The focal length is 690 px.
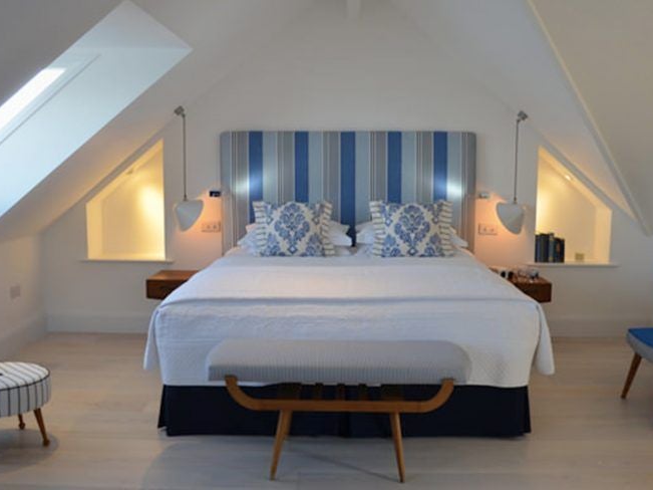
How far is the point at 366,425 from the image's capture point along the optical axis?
10.5 feet

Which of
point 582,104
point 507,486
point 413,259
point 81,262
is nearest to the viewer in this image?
point 507,486

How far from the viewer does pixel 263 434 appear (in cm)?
323

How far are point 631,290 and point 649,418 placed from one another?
5.64ft

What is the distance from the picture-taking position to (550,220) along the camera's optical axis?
5.43 meters

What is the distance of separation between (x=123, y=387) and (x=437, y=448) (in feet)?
5.99

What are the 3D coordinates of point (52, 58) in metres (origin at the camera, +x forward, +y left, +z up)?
(2.81, 1.10, 0.75)

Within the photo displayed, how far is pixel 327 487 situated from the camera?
9.04ft

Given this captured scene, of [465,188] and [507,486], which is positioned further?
[465,188]

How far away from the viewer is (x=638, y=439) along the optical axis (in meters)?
3.21

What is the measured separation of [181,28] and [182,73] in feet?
2.24

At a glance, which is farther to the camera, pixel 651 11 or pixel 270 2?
pixel 270 2

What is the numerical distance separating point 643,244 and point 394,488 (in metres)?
3.13

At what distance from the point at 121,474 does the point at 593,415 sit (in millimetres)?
2282

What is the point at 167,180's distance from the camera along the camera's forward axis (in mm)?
5041

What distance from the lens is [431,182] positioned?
4.96m

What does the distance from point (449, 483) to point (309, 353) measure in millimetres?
767

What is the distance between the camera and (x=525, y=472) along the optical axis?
2878mm

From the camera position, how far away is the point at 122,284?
509 cm

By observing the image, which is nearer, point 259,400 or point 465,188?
point 259,400

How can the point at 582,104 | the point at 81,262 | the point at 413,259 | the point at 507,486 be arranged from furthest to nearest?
1. the point at 81,262
2. the point at 413,259
3. the point at 582,104
4. the point at 507,486

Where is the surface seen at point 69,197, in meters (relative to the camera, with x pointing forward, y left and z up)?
(4.71, 1.73, 0.32)

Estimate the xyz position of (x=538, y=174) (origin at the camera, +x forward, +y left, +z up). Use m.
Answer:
(5.21, -1.60, 0.53)
